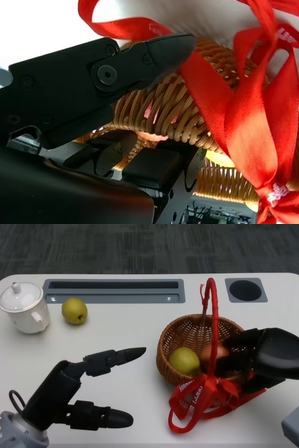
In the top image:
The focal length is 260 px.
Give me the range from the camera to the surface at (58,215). Approx. 67 mm.
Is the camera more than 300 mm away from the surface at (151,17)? No.
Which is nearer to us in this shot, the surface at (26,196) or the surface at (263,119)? The surface at (26,196).
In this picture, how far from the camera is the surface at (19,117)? Approx. 73 mm.
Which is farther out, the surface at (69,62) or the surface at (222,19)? The surface at (222,19).
